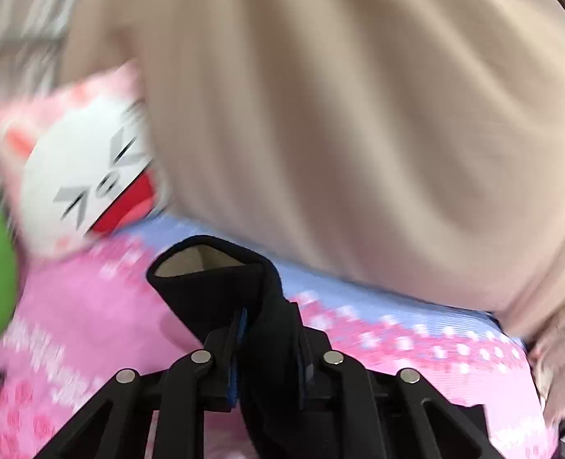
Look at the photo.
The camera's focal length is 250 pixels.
[request] Give me the depth of point [120, 291]. I need it in mm. Answer in JSON.
[reply] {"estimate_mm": 359}
[request] Give me the depth of point [373, 199]. I need it in mm. Answer in JSON.
[reply] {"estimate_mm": 384}
[request] Give me the depth of the white cat-face cushion seen at [93, 182]. I need it in mm. Answer in JSON.
[reply] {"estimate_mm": 359}
